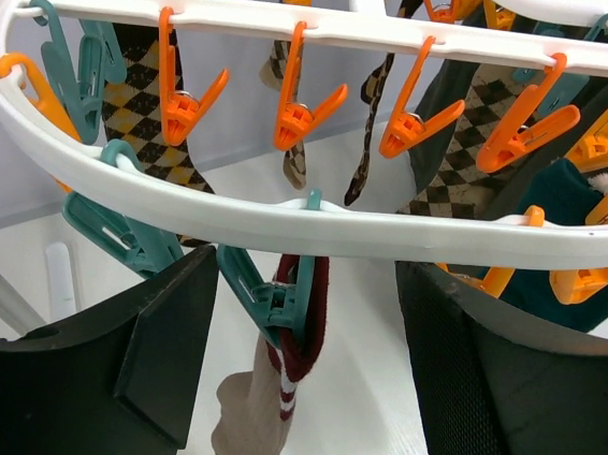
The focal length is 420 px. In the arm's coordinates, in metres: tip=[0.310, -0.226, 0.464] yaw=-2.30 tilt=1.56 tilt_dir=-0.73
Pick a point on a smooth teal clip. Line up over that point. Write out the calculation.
Smooth teal clip: pixel (273, 303)
Spot straight below the gripper: below the image
Offset right in the image ≈ -0.009 m
Offset up in the image ≈ -0.015 m (measured parallel to the ground, though from here the point appears above the landing spot)
Image right, in the arm's axes = (cos(yaw), sin(yaw)) = (cos(-2.30), sin(-2.30)) = (-0.666, -0.746)
Image up, in the arm's axes = (-sin(yaw), cos(yaw)) = (0.746, -0.666)
Move = offset right × image right + offset up × image up = -0.009 × (-0.666, -0.746) + (-0.015) × (0.746, -0.666) = (-0.005, 0.017) m
Goal = tip + move = (0.310, -0.226) + (-0.005, 0.017) = (0.305, -0.209) m
Distance to move = √((-0.005)² + 0.017²) = 0.018 m
Lined up before the move (within 0.02 m)? 0.018 < 0.02, so yes
